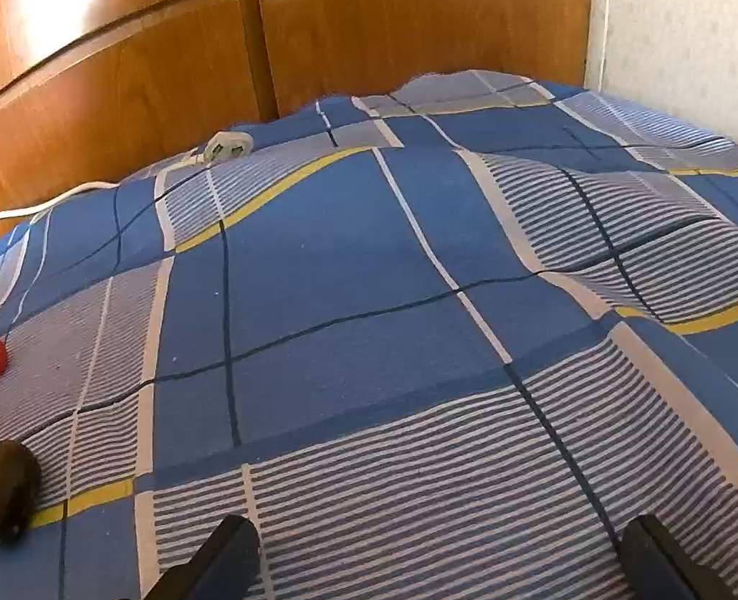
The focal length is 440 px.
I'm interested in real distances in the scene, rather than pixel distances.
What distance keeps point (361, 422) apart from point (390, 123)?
291 millimetres

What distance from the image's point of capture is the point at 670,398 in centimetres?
10.6

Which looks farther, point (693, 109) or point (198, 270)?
point (693, 109)

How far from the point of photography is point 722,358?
130mm

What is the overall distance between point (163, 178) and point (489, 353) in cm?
25.3

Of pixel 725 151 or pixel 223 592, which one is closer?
pixel 223 592

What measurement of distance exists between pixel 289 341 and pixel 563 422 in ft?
0.348

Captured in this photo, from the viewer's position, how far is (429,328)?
0.543ft

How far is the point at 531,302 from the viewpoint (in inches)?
6.58

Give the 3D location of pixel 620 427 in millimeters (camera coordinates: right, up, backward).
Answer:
(75, -36, -112)

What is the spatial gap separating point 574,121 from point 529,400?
31.1cm

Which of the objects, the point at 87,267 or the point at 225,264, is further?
the point at 87,267

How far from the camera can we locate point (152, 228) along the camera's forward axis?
265 mm

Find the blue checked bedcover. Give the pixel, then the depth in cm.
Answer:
(484, 389), 13.9 cm

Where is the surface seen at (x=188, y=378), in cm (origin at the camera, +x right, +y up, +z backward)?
(-7.3, -2.8, -16.5)

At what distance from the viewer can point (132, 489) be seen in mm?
128

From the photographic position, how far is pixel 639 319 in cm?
13.6

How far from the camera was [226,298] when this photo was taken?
20.2 cm
